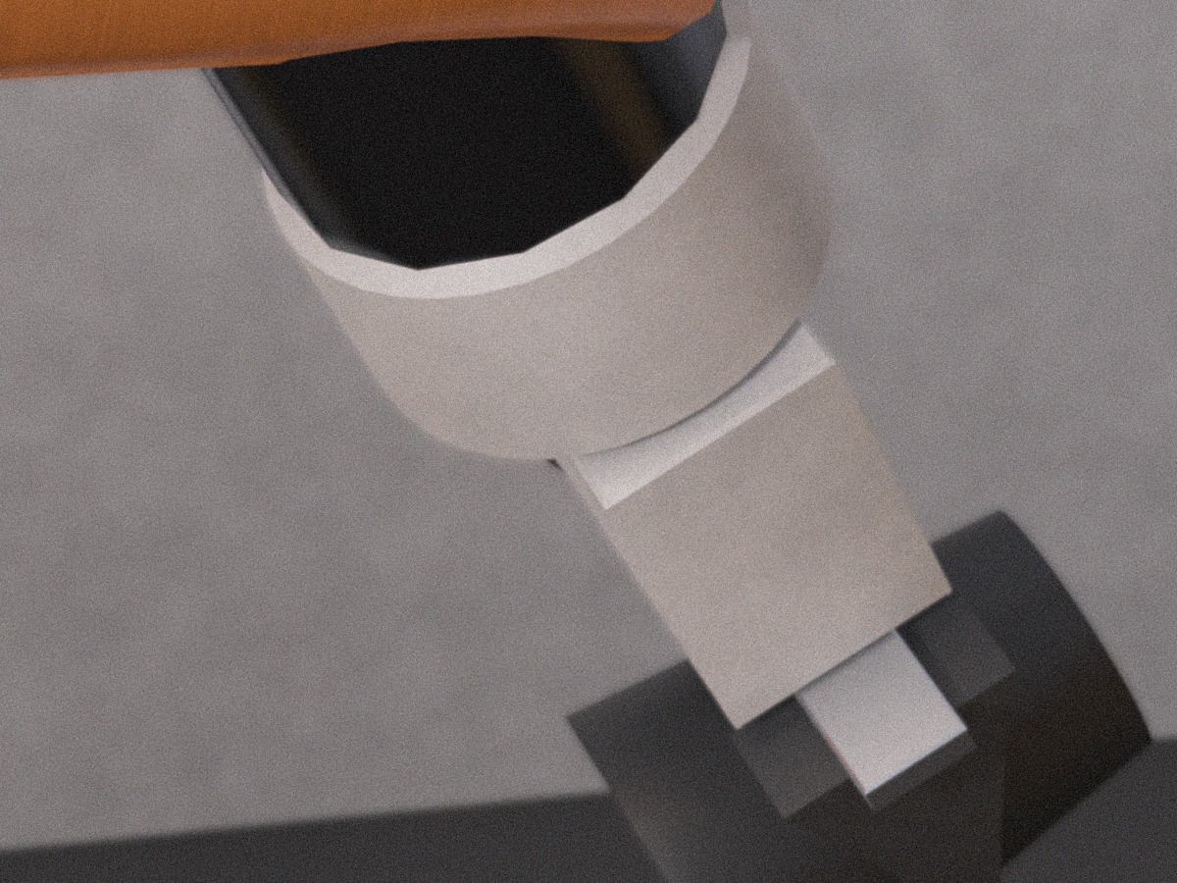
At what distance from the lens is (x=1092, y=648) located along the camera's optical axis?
0.684m

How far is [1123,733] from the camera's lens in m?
0.691

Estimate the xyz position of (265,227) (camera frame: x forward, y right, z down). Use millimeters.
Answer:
(3176, -241, -160)

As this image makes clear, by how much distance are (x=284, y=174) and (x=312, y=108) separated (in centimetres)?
2.2

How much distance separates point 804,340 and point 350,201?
0.235 ft

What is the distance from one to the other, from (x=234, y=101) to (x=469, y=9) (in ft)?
0.152

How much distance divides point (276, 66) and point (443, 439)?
3.16 inches

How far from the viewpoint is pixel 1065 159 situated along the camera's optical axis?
3334 millimetres

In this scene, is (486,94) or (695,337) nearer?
(486,94)

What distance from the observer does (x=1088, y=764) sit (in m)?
0.690

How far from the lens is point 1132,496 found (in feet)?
11.333

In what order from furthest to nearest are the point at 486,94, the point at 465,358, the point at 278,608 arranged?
the point at 278,608 → the point at 465,358 → the point at 486,94

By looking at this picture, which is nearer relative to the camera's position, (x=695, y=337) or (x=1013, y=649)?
(x=695, y=337)

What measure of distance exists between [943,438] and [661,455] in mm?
2819

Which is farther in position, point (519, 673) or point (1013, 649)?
point (519, 673)

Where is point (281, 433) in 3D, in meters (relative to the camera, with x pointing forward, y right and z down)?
(3.236, -0.233, -0.006)

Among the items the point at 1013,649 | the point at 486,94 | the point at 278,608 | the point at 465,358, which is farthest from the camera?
the point at 278,608

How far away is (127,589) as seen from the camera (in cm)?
324.7

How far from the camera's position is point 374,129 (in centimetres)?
53.8

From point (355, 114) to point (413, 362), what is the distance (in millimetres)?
52

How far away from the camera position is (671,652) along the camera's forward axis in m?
3.391

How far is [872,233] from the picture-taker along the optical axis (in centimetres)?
331.1

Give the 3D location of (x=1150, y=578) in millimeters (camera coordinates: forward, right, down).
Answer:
(3485, 459, 112)
